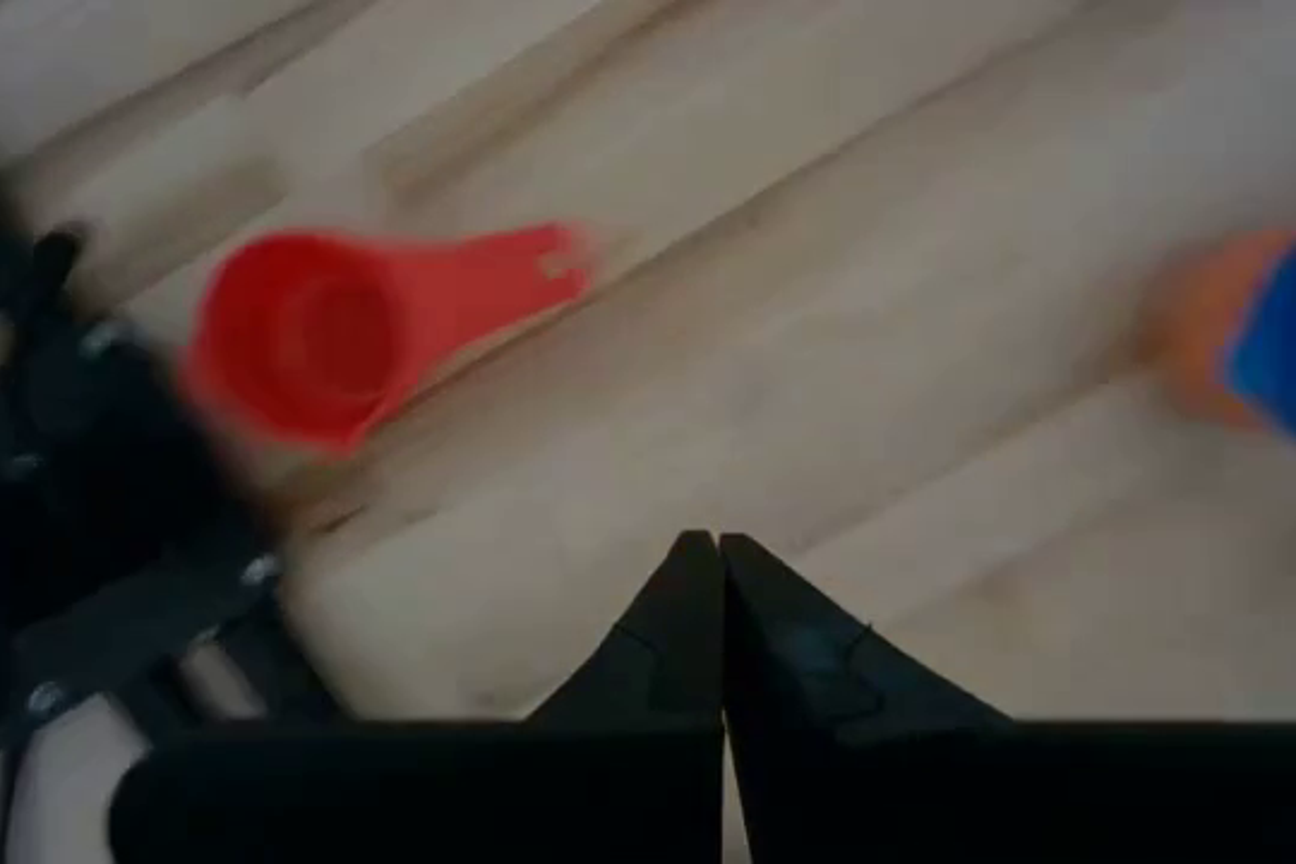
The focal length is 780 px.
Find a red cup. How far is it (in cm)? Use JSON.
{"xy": [313, 334], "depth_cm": 30.7}
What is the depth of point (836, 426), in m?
0.322
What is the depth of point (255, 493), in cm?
32.9
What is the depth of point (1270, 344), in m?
0.282
